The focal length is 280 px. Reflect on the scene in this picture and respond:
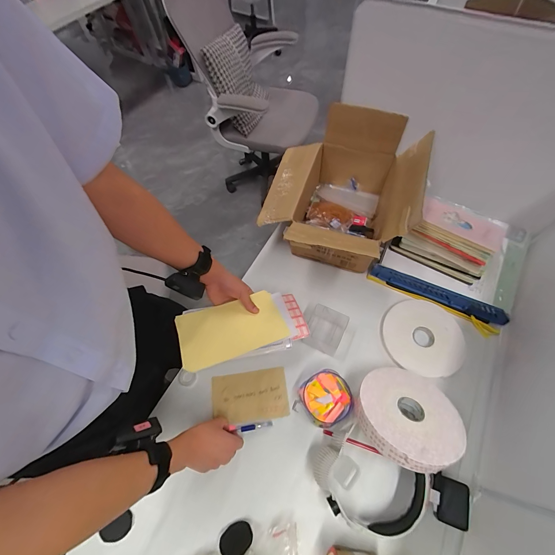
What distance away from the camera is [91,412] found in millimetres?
379

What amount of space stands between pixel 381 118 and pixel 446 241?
1.039 feet

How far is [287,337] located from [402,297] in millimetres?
328

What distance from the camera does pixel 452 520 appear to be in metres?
0.489

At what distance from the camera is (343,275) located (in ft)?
2.461

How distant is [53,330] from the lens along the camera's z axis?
277 mm

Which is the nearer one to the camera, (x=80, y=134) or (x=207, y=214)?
(x=80, y=134)

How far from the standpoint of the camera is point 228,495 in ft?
1.770

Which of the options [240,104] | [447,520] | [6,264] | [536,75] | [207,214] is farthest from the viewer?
[207,214]

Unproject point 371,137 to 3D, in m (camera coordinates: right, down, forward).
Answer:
(0.234, -0.346, 0.702)

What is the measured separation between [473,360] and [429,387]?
0.144 metres

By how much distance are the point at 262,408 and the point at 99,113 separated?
572 millimetres

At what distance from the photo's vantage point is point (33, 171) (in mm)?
219

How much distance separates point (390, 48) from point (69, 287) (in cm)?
82.6

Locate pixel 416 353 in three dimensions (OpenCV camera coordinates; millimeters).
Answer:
(313, 172, 639)

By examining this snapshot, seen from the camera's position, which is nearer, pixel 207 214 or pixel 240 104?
pixel 240 104

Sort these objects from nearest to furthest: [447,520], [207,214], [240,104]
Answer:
1. [447,520]
2. [240,104]
3. [207,214]

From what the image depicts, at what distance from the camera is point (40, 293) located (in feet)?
0.826

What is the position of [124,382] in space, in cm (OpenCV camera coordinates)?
(-21.4, 14.7, 39.6)

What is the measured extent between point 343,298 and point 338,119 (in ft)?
1.466

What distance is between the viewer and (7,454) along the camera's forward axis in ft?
0.851

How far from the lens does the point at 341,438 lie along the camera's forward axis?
526 millimetres
